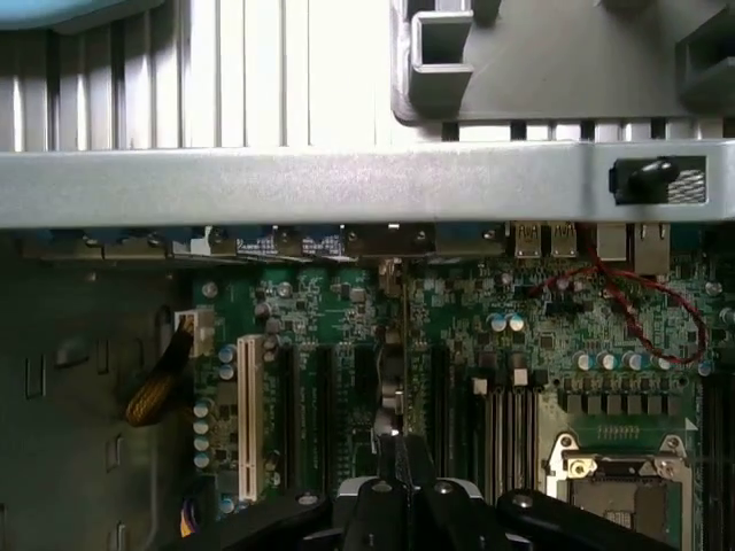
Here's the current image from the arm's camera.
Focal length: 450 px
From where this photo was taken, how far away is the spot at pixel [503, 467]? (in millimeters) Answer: Approximately 241 millimeters
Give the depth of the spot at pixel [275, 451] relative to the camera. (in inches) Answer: Approximately 9.8 inches
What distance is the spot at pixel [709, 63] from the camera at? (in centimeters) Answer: Approximately 24.0 centimeters
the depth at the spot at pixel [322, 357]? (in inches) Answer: Approximately 9.6 inches
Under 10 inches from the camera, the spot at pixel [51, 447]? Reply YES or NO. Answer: YES
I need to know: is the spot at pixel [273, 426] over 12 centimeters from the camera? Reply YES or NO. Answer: YES
